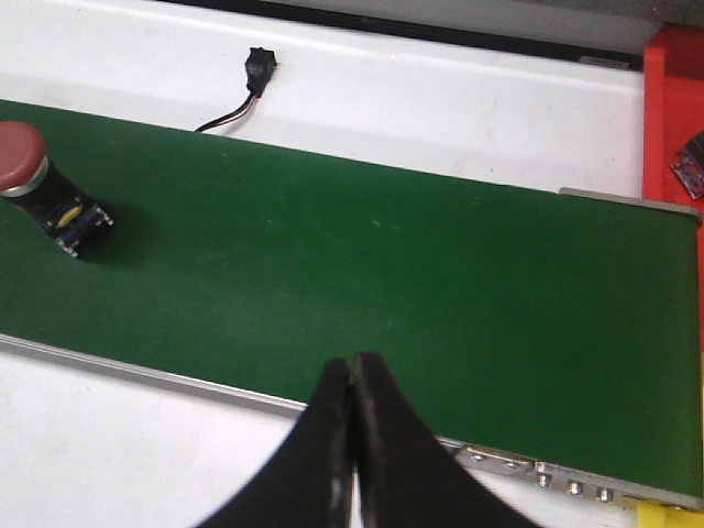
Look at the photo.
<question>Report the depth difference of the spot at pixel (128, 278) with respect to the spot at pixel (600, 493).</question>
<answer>~4 centimetres.</answer>
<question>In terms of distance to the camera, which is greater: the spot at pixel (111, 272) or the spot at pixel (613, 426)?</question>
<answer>The spot at pixel (111, 272).</answer>
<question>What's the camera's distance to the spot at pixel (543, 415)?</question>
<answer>~26 centimetres.</answer>
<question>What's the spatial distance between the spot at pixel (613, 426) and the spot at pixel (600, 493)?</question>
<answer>~3 centimetres.</answer>
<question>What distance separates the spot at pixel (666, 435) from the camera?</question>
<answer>~26 centimetres.</answer>
